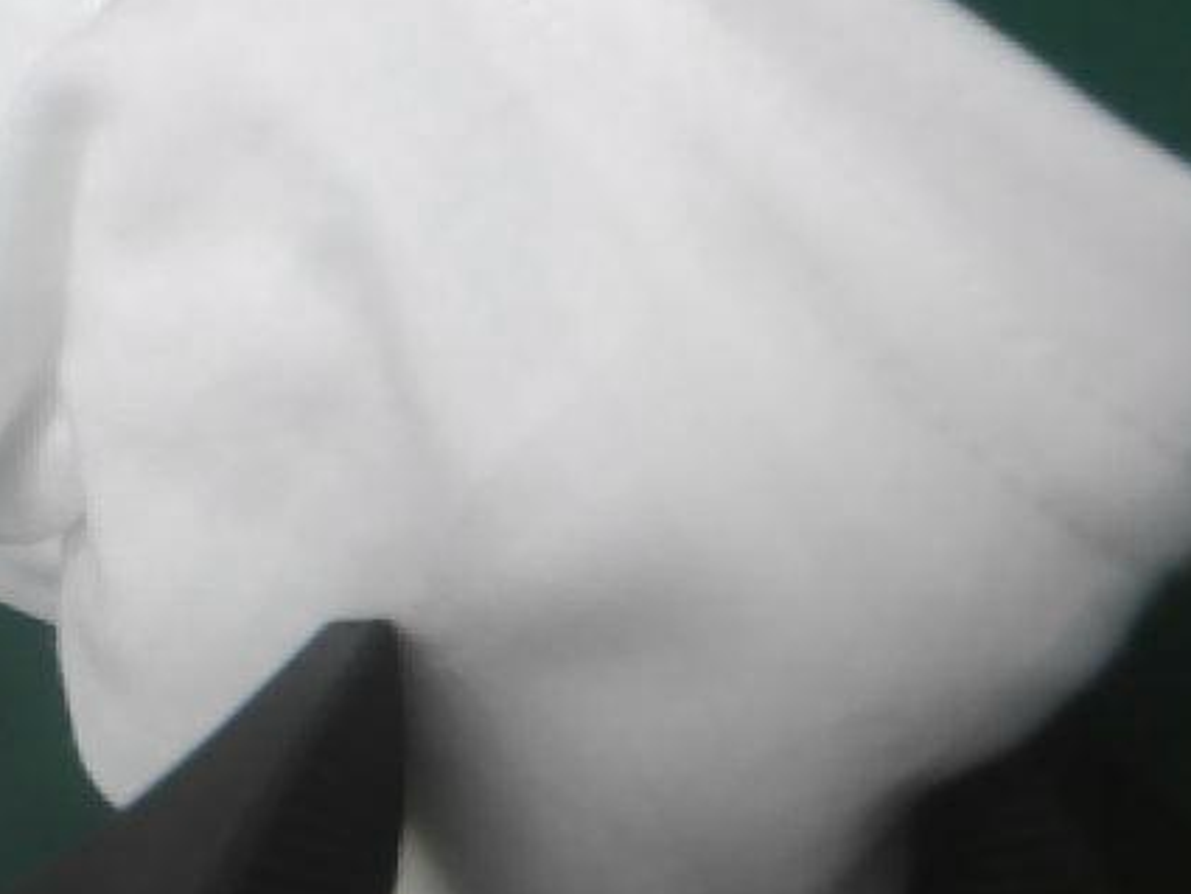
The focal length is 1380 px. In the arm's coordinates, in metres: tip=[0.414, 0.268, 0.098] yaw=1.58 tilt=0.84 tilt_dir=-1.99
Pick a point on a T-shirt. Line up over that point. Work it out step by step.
T-shirt: at (346, 186)
Where the gripper would land: (653, 724)
Gap right in the image ≈ -0.027 m
Gap up in the image ≈ 0.047 m
Image right, in the arm's axes = (cos(yaw), sin(yaw)) = (cos(1.58), sin(1.58)) = (-0.009, 1.000)
Image up, in the arm's axes = (-sin(yaw), cos(yaw)) = (-1.000, -0.009)
Move = gap right × image right + gap up × image up = -0.027 × (-0.009, 1.000) + 0.047 × (-1.000, -0.009) = (-0.047, -0.027) m
Target = tip + move = (0.414, 0.268) + (-0.047, -0.027) = (0.367, 0.241) m
Length of the move = √((-0.047)² + (-0.027)²) = 0.054 m
Lined up to begin with (within 0.02 m)? 0.054 ≥ 0.02, so no
